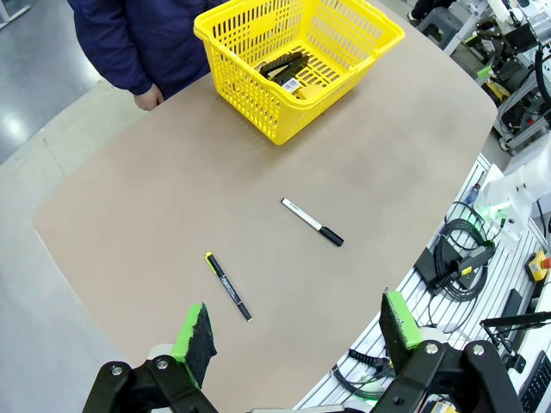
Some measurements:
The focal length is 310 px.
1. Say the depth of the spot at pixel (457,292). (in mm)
About 711 mm
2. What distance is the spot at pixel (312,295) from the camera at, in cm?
About 52.8 cm
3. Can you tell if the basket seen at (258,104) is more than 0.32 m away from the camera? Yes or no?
Yes
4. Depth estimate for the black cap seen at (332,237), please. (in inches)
About 22.0 in
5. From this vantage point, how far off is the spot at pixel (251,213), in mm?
About 557 mm
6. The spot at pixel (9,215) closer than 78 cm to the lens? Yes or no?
No
